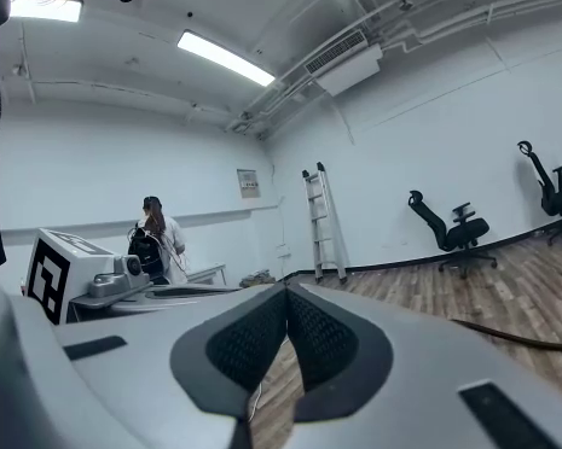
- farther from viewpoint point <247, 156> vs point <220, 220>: Point <247, 156>
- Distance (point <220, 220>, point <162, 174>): 3.9 ft
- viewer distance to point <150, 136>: 7.3 ft
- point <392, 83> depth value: 6.8 ft
